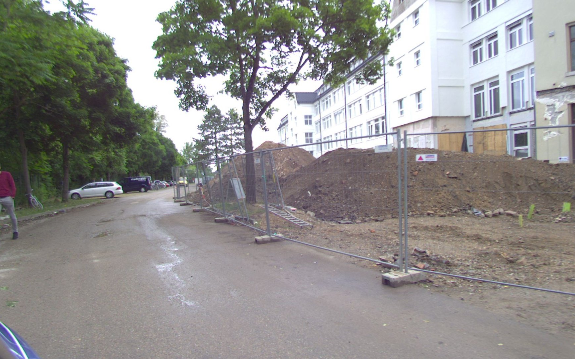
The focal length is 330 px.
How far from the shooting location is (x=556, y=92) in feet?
60.8

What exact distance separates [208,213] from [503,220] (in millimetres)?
9481

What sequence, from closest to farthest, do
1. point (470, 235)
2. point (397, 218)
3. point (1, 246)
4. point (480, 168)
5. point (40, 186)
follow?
point (470, 235), point (1, 246), point (397, 218), point (480, 168), point (40, 186)

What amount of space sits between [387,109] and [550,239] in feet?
131

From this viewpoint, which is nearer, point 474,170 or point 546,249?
point 546,249

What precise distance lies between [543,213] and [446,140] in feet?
79.3

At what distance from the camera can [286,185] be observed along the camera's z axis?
1583cm

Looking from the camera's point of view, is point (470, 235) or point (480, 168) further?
point (480, 168)

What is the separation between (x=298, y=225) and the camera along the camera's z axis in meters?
9.03

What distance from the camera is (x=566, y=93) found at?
1817 cm

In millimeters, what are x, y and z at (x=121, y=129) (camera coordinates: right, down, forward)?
(-10476, -3089, 20727)

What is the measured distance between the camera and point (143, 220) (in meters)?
11.4

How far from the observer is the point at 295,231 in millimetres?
8276

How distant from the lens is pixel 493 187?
10968 mm

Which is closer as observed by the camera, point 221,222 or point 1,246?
point 1,246

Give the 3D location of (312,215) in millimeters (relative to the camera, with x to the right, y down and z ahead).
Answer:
(780, 1100, 10532)

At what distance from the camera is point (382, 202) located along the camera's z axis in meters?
10.7

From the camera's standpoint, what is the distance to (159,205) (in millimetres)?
17145

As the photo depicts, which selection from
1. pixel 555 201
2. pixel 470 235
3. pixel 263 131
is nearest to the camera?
pixel 470 235

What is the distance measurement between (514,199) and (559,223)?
2766 millimetres

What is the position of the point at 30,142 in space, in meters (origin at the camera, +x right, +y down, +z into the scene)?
(-13.26, -1.84, 16.85)

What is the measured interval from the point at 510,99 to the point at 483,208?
22.0 metres

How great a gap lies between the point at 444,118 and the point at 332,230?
2750cm
